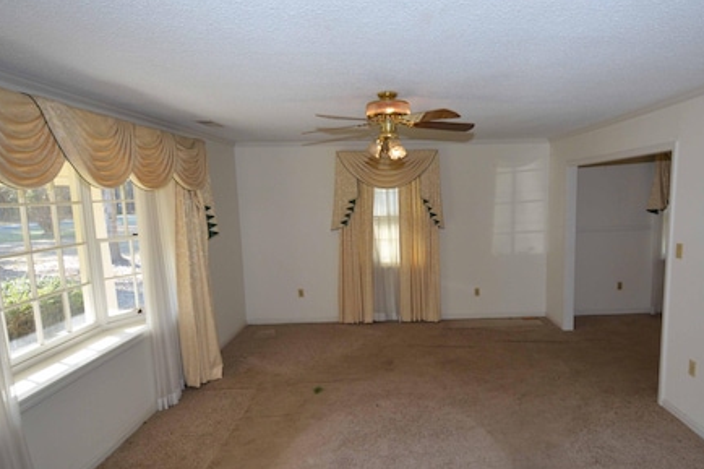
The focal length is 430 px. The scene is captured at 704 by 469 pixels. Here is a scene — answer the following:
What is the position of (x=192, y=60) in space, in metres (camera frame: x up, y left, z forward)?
(0.77, 0.70, 2.10)

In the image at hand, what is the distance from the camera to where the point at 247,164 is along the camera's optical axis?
5.57m

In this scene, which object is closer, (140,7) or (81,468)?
(140,7)

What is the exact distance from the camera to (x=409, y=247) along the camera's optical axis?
5.35 m

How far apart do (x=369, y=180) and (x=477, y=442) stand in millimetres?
3279

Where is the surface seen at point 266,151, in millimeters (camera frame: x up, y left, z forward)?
(996, 1005, 5536)

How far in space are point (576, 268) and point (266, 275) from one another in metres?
4.15

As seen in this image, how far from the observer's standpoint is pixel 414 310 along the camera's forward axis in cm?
544

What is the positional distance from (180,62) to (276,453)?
236 cm

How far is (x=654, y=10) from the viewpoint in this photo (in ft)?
4.64

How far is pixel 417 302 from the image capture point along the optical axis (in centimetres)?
542

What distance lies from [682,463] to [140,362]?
3.76 m

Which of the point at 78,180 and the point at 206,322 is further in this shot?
the point at 206,322

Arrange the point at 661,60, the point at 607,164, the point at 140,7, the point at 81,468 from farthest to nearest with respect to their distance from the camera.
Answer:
the point at 607,164
the point at 81,468
the point at 661,60
the point at 140,7

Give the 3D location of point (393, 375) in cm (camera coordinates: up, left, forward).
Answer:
(-133, -40, 391)

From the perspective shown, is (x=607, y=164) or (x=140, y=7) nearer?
(x=140, y=7)

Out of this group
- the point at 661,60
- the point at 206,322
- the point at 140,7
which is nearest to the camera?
the point at 140,7

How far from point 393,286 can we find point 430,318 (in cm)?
64

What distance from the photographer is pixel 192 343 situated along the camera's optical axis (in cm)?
382

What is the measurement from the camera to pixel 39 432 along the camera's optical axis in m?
2.45

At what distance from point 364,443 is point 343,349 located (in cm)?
183

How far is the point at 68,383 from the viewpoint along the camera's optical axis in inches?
104

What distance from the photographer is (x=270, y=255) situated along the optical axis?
569 centimetres
